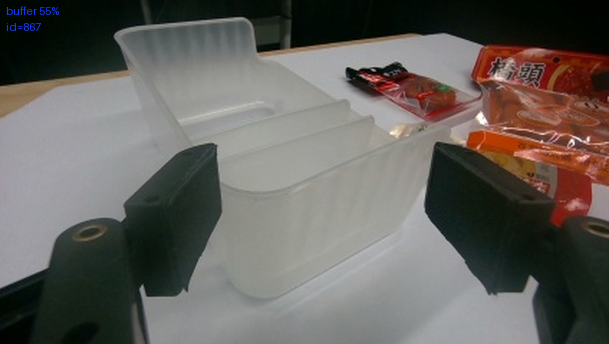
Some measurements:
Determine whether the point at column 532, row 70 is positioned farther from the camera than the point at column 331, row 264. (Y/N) Y
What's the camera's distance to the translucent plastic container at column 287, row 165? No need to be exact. 8 inches
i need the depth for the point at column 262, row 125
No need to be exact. 8 inches
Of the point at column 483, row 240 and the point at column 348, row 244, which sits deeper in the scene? The point at column 348, row 244
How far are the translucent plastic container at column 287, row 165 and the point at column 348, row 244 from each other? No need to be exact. 3 inches
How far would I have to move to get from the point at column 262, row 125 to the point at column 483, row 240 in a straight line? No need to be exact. 6 inches
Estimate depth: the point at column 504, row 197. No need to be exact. 3 inches
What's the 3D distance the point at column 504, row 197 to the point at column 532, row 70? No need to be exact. 18 inches
